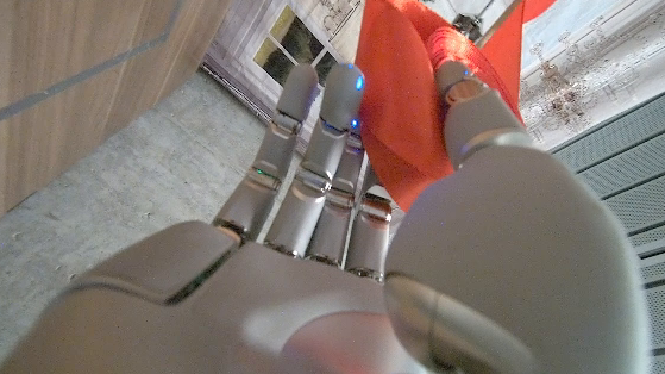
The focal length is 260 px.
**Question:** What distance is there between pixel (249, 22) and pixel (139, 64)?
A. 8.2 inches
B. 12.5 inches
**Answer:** B

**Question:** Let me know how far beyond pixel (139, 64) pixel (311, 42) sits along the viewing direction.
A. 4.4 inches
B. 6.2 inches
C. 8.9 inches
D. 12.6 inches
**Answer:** C

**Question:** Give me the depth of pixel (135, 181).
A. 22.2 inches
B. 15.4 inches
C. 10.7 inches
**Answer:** A

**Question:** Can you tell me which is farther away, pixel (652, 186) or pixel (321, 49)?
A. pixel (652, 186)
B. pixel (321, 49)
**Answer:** A

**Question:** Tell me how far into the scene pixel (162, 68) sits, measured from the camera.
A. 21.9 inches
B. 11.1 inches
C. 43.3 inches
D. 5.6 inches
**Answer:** A

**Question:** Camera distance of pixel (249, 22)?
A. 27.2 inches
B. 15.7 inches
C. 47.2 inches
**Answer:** A

